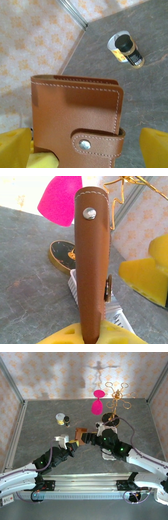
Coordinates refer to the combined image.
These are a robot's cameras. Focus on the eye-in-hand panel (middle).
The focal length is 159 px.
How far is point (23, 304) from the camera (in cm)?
32.6
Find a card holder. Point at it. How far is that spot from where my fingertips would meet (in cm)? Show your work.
Where the fingertips would meet: at (92, 331), depth ≈ 9.4 cm
Card holder: at (92, 256), depth ≈ 7.6 cm
Forward = object depth - fingertip depth = 7.6 - 9.4 = -1.8 cm
Right of the fingertips ≈ 0.0 cm
Down from the fingertips ≈ -4.3 cm
Straight-line distance = √(forward² + right² + down²) = √((-1.8)² + 0.0² + (-4.3)²) = 4.7 cm
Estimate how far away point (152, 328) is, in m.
0.504
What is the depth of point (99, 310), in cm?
7.4
